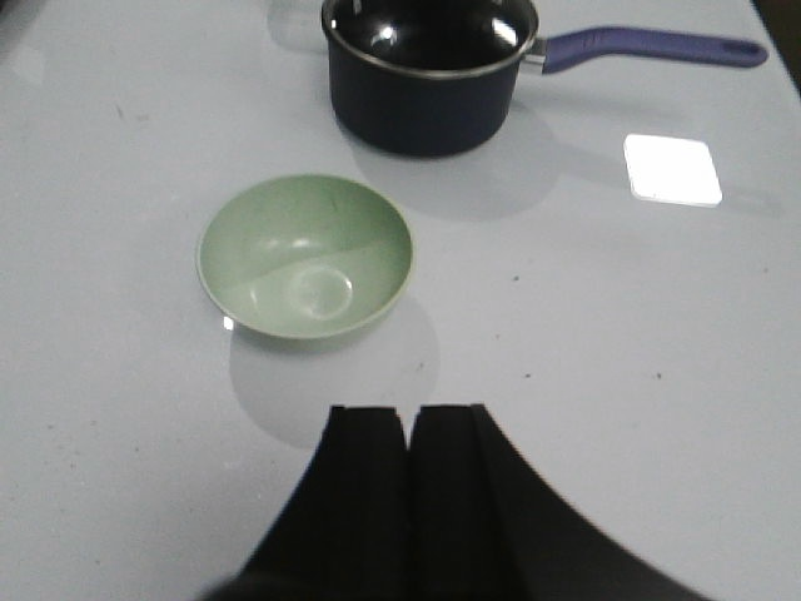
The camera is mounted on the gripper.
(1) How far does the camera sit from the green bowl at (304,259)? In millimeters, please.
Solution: 457mm, roughly.
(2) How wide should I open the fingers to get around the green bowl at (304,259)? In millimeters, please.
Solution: It's about 137mm across.
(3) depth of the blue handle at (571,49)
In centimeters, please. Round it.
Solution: Estimated at 50cm.
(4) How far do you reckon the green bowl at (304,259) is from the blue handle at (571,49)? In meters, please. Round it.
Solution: My estimate is 0.27m.
